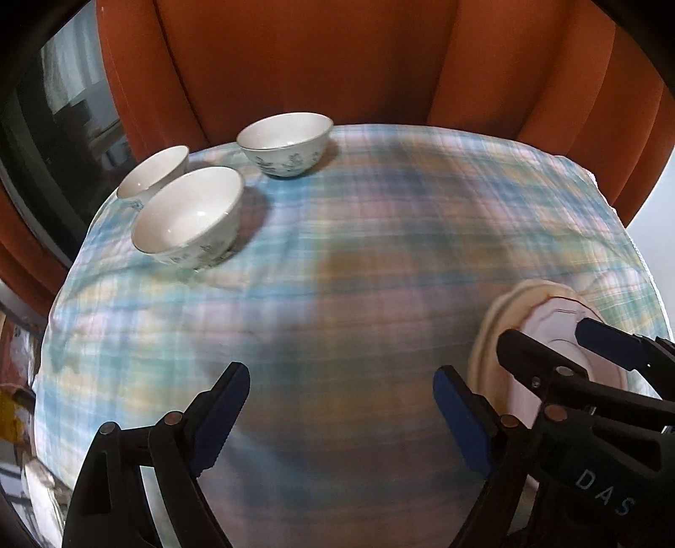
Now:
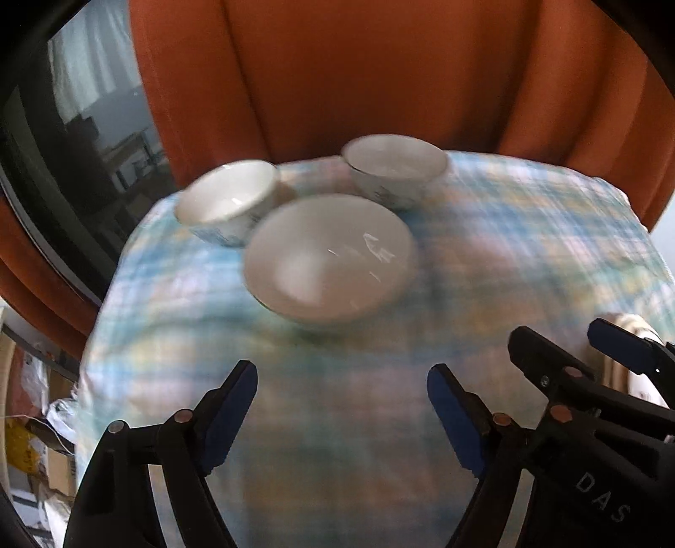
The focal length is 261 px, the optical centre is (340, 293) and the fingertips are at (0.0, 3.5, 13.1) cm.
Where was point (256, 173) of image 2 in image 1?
[178, 156]
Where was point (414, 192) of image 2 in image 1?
[287, 159]
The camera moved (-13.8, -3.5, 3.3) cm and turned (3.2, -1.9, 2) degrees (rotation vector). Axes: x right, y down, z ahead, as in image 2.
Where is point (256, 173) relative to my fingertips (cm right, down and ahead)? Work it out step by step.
Match in image 1: (178, 156)
Lens distortion: too large to triangulate
Estimated depth ~ 28.5 cm
Right of the camera ~ -10.3 cm
Down from the camera ~ -14.8 cm
From the fingertips = (right, down, depth) - fingertips = (-10.3, -14.8, 28.5) - (0.0, 3.5, 13.1) = (-10.3, -18.3, 15.4) cm
Between the fingers? no
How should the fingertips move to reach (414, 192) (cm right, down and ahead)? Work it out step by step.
Match in image 1: (287, 159)
Lens distortion: too large to triangulate
Estimated depth ~ 25.2 cm
Right of the camera ~ 7.8 cm
Down from the camera ~ -10.7 cm
From the fingertips = (right, down, depth) - fingertips = (7.8, -10.7, 25.2) - (0.0, 3.5, 13.1) = (7.8, -14.2, 12.1) cm
Between the fingers? no
